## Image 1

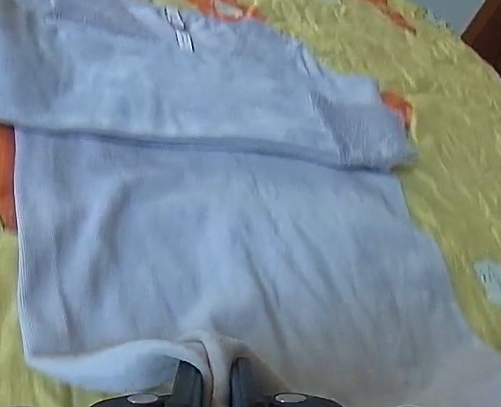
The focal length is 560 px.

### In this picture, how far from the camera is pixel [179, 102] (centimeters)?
38.3

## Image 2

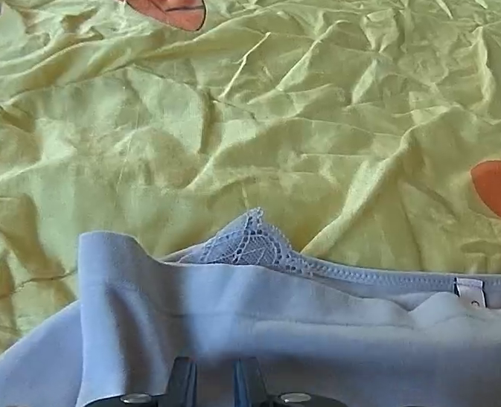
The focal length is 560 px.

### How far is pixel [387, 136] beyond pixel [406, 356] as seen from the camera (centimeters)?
11.2

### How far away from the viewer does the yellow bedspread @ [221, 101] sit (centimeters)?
29.1

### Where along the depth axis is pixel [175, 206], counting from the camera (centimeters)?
21.8

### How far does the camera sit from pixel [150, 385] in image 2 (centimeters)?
14.8

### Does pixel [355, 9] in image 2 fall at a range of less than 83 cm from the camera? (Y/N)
Y

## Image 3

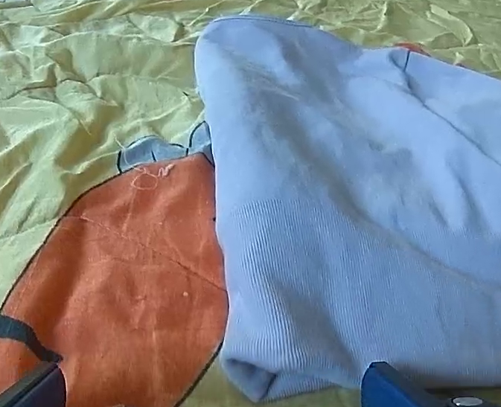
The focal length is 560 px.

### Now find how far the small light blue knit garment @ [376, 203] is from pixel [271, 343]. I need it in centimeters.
8.1

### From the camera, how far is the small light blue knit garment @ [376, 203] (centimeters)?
21.3

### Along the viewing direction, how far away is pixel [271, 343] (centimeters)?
15.7

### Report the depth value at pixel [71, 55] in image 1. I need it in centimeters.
36.8

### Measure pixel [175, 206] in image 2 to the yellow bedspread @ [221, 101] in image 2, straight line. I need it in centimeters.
9.3

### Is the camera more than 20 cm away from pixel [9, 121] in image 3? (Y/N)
Y

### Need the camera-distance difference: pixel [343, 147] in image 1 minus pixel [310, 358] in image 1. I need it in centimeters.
15.8

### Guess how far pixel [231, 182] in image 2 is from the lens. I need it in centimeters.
23.4

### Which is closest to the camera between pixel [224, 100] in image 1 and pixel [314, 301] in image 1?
pixel [314, 301] in image 1

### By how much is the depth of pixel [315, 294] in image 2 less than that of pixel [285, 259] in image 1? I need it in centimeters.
13.4

